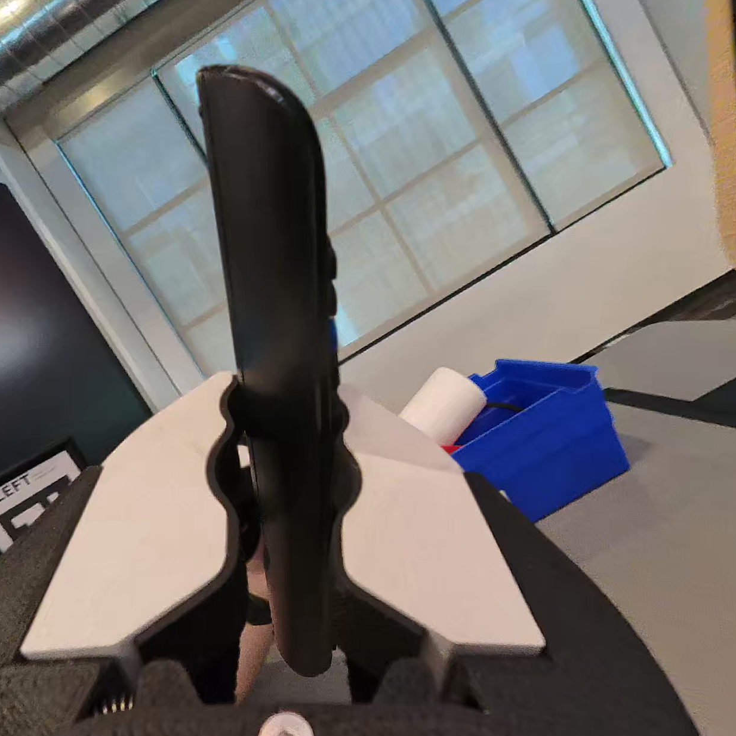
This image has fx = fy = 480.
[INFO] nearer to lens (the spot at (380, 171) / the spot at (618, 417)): The spot at (618, 417).
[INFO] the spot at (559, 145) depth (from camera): 10.3 feet.
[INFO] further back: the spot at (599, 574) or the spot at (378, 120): The spot at (378, 120).
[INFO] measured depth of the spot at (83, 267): 8.5 feet.
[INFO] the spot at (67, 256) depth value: 8.0 feet.
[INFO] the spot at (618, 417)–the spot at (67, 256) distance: 9.1 feet.
